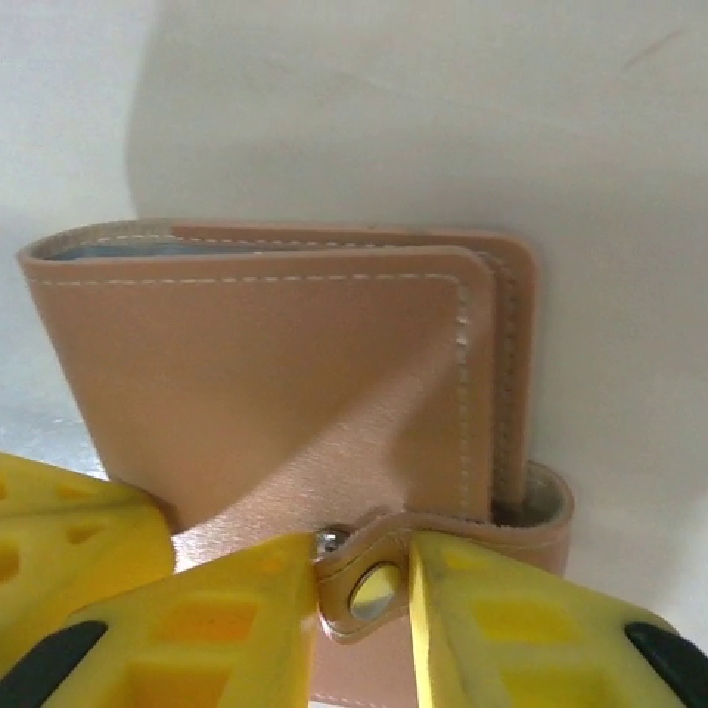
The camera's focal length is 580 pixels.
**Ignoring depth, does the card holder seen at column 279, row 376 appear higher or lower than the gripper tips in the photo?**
higher

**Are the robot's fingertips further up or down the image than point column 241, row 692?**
up

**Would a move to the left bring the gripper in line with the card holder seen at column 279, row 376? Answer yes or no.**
yes

